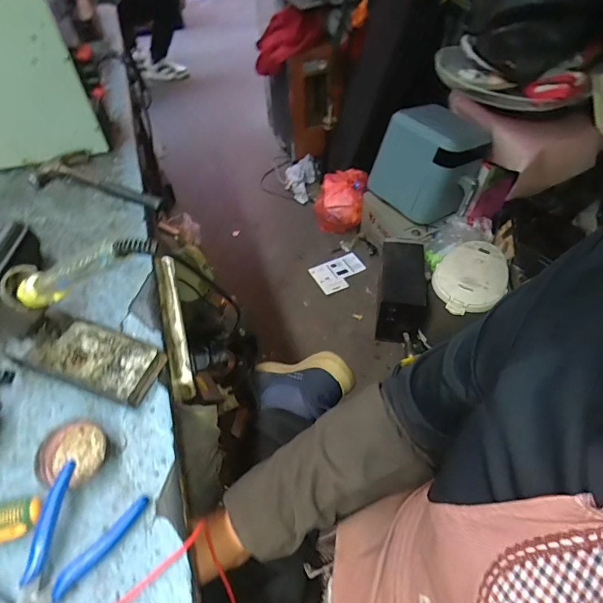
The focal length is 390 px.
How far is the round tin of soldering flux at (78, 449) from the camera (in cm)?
37.5
